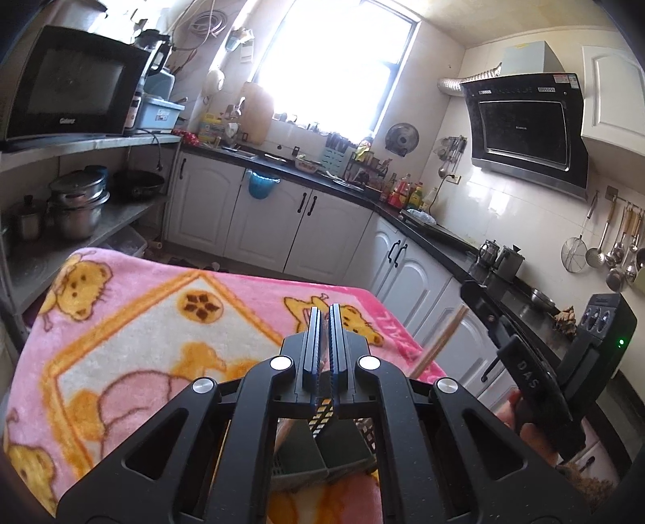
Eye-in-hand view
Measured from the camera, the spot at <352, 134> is 189.7 centimetres away.
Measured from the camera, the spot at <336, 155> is 187.5 centimetres away.
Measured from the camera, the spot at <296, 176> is 137.7 centimetres away.
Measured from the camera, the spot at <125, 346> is 26.0 centimetres away.
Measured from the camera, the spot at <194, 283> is 46.6 centimetres away.
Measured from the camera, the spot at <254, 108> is 158.7 centimetres away.
